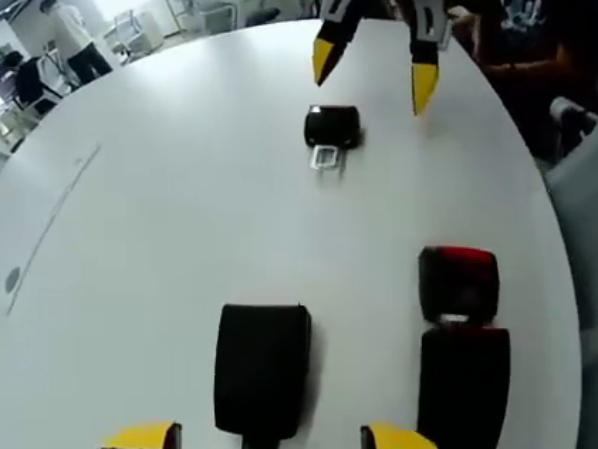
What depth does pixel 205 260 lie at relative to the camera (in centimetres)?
22.9

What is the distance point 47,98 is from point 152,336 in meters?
2.663

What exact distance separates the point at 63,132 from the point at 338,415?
2.349ft

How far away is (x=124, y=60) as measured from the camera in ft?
9.790

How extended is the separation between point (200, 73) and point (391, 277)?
46.5 cm

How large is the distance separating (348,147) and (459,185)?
0.109 metres

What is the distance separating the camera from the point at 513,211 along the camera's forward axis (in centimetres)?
21.9

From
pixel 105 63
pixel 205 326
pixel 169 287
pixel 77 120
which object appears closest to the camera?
pixel 205 326

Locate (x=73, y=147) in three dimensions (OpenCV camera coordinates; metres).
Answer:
(-0.400, -0.164, 0.427)

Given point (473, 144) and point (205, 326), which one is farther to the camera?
point (473, 144)

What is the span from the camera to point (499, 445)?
0.395ft

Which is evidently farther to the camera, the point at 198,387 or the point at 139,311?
the point at 139,311

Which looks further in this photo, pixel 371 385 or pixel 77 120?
pixel 77 120

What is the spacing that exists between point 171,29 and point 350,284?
14.810 feet

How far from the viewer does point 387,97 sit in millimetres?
331

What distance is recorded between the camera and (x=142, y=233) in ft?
0.849

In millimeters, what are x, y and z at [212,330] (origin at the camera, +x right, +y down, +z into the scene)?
(-60, 73, 194)

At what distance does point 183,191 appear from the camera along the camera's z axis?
0.282 m

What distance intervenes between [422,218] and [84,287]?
31.0cm

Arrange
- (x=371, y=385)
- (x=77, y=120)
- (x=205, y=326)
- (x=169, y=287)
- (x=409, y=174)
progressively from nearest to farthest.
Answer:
(x=371, y=385) < (x=205, y=326) < (x=169, y=287) < (x=409, y=174) < (x=77, y=120)

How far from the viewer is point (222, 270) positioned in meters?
0.221

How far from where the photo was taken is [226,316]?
0.168 m

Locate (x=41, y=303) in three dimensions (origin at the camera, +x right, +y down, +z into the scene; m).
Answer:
(-0.279, 0.072, 0.232)
